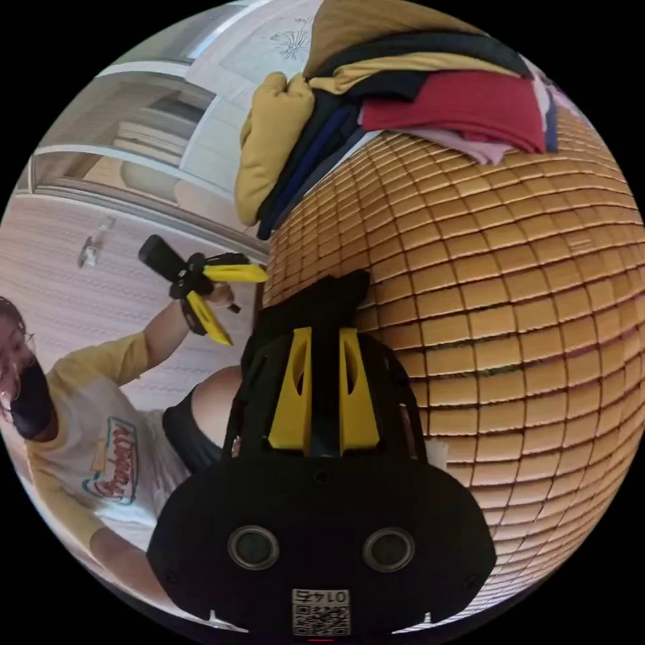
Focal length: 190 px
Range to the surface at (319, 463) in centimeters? 4.7 cm.
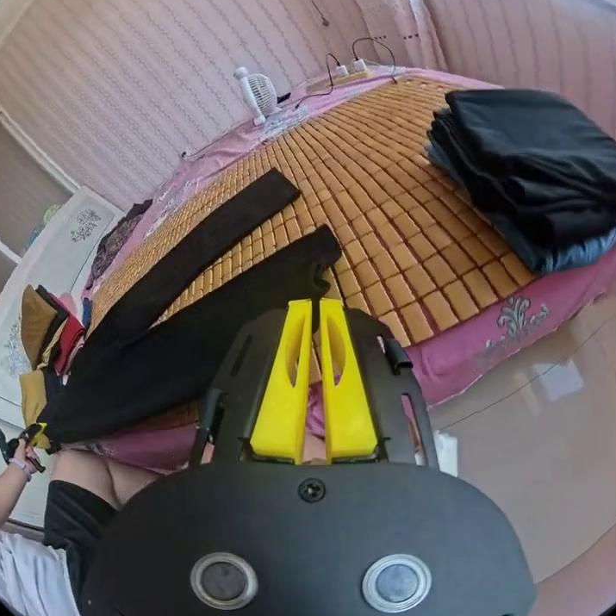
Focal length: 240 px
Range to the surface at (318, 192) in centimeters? 41.5 cm.
